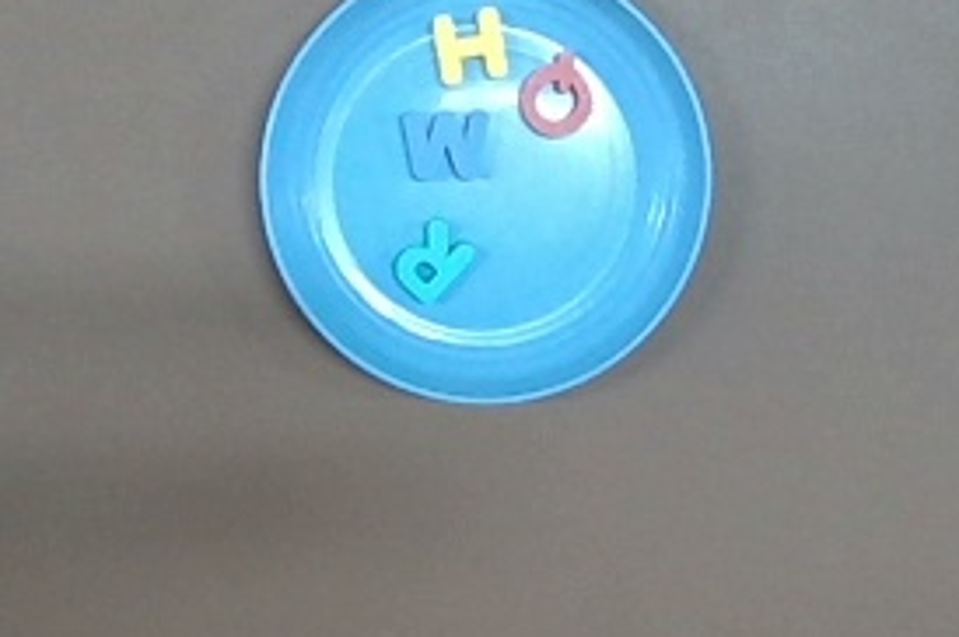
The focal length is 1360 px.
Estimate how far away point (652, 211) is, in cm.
60.7
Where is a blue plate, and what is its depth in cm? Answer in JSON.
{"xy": [484, 176], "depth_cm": 61.2}
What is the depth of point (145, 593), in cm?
64.3
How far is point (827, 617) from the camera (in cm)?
63.9
